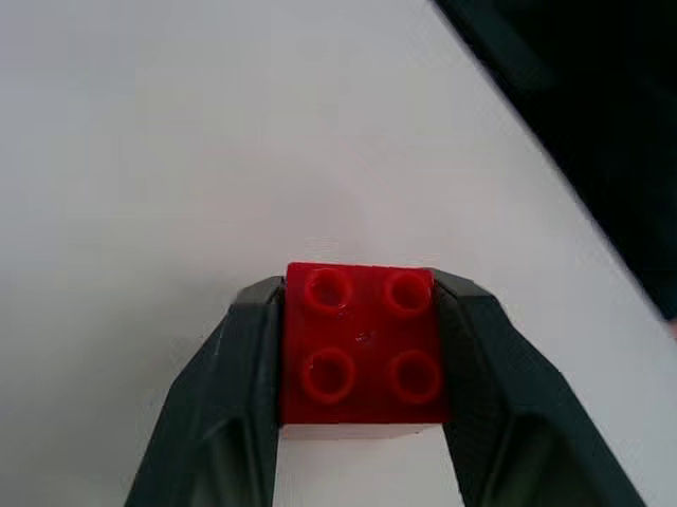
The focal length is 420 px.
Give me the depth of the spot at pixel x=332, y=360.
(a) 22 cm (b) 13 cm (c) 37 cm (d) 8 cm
(d) 8 cm
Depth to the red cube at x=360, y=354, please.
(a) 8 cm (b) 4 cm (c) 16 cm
(a) 8 cm
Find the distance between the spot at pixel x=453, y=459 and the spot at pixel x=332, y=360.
3 cm
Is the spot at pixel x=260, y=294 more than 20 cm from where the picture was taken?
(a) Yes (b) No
(b) No
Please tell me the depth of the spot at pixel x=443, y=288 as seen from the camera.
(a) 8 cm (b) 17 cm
(a) 8 cm
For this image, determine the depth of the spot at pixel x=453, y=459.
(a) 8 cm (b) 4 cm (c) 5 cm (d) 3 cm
(a) 8 cm
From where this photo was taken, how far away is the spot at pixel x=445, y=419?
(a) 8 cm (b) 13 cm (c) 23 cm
(a) 8 cm
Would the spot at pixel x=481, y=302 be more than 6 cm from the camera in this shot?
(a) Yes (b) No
(a) Yes
